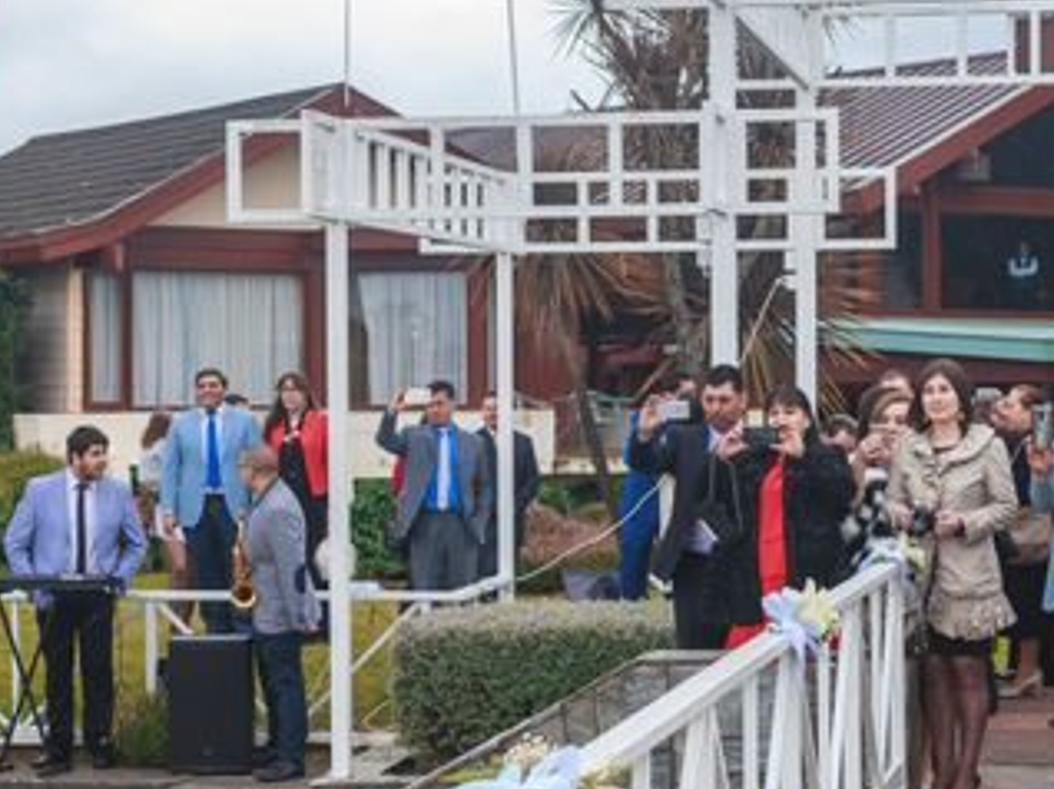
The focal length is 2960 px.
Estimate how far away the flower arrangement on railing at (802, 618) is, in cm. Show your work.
Endpoints: (764, 617), (839, 617)
Real span ≈ 22.2 cm
Span in pixels = 839 - 764 = 75 px
Distance = focal length · real span / span in pixels = 2960 · 22.2 / 75 = 876.2 cm
